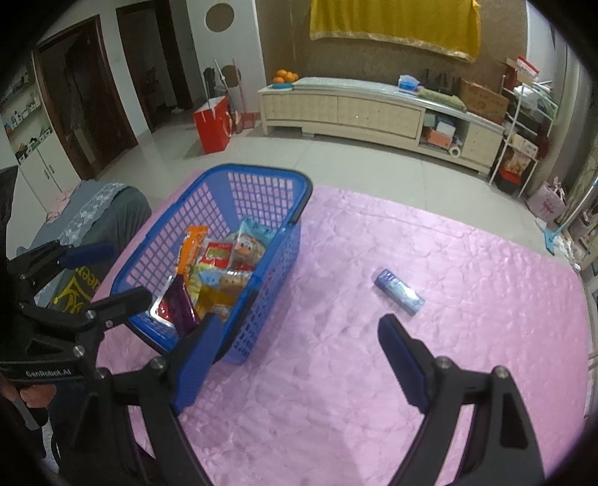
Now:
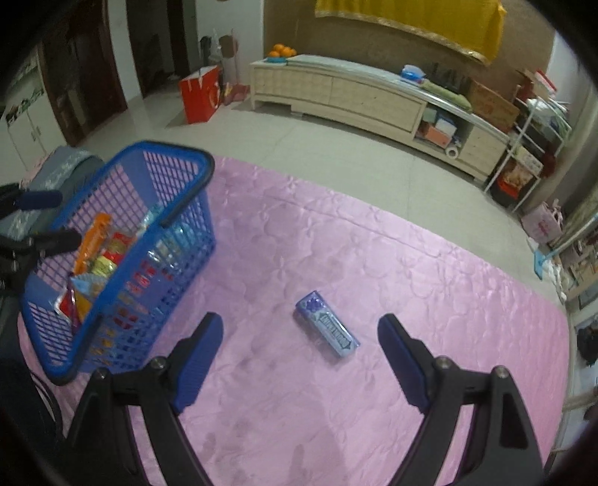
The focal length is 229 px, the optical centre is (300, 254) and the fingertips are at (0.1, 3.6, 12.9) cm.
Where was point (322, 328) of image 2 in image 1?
[398, 293]
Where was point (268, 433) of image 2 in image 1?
[373, 385]
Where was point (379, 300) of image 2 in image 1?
[429, 272]
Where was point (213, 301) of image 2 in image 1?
[308, 289]
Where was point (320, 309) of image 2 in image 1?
[393, 280]
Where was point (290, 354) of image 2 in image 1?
[377, 318]
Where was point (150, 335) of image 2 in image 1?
[259, 323]
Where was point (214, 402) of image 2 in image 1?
[325, 368]
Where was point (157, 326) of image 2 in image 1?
[265, 315]
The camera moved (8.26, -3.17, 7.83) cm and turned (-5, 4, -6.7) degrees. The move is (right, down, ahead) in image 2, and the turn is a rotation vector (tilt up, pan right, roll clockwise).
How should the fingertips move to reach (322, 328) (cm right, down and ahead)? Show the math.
In image 1: (398, 293)
Lens distortion: too large to triangulate
Estimated depth ≈ 21.4 cm
Right of the camera ≈ 2.2 cm
Down from the camera ≈ 7.2 cm
From the fingertips = (right, down, depth) - fingertips = (2.2, 7.2, 21.4) - (0.1, 3.6, 12.9) = (2.1, 3.6, 8.5) cm
Would the fingertips close on that exact spot? no
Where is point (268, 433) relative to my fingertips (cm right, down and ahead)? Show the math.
In image 1: (373, 385)
Lens distortion: too large to triangulate
Estimated depth ≈ 17.0 cm
Right of the camera ≈ -3.0 cm
Down from the camera ≈ 17.3 cm
From the fingertips = (right, down, depth) - fingertips = (-3.0, 17.3, 17.0) - (0.1, 3.6, 12.9) = (-3.1, 13.7, 4.1) cm
Would the fingertips close on that exact spot? no
